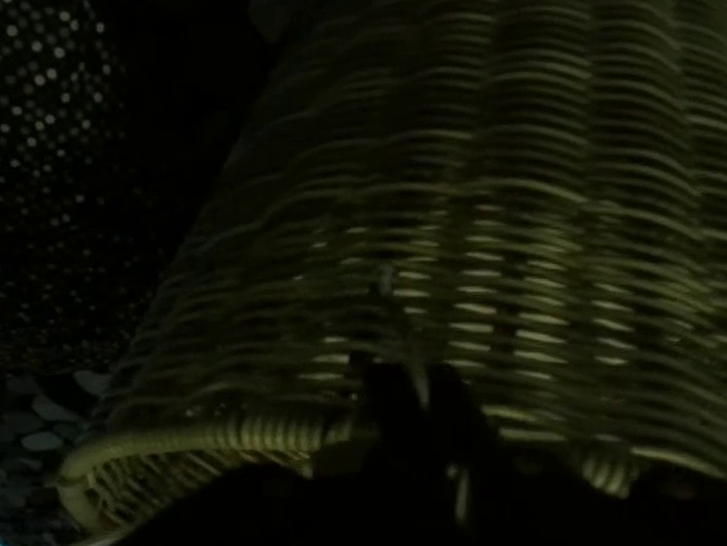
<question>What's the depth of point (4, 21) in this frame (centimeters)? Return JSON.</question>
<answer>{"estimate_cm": 35.5}</answer>
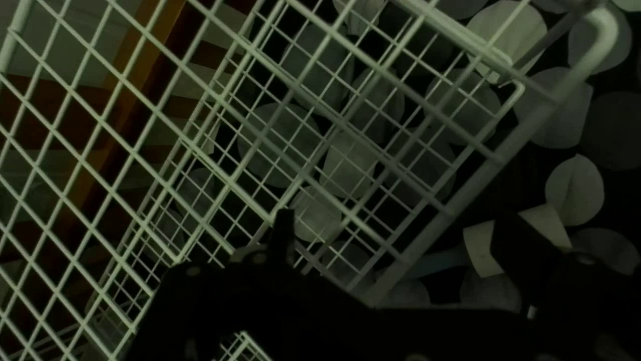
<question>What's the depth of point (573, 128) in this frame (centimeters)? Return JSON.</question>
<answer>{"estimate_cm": 41.3}</answer>
